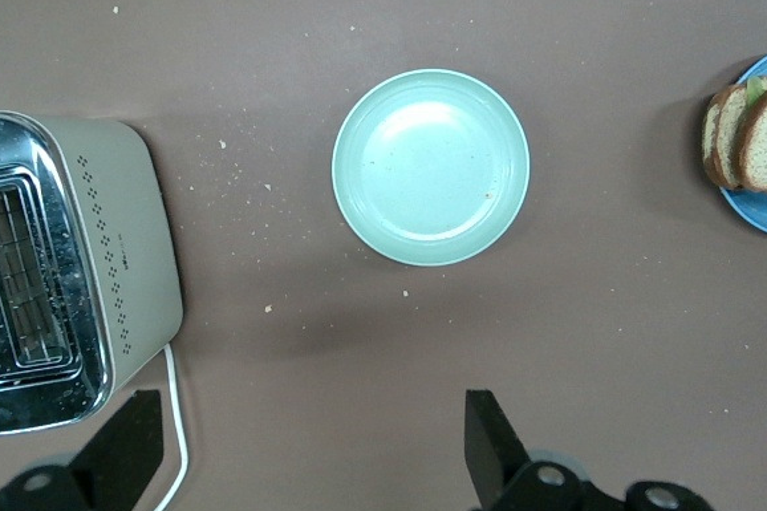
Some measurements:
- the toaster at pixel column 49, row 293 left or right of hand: left
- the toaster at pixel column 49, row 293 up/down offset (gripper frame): down: 2 centimeters
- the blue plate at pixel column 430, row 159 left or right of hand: right
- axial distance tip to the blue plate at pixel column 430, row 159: 38 centimeters
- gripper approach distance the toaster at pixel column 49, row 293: 22 centimeters
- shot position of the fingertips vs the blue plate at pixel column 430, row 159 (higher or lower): lower
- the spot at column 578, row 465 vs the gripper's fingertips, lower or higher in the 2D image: lower
